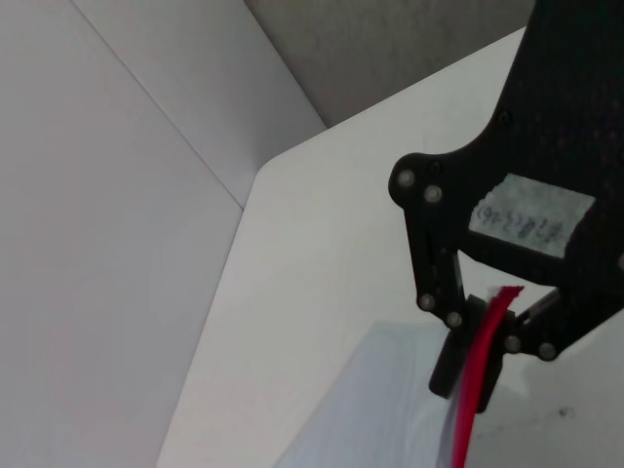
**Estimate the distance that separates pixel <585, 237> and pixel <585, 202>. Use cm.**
0.5cm

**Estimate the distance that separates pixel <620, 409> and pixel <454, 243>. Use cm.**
10.3cm

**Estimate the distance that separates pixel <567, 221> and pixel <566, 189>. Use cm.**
0.4cm

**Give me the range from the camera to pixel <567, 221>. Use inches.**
3.1in

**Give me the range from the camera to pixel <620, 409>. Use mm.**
154mm

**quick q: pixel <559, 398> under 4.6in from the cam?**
No

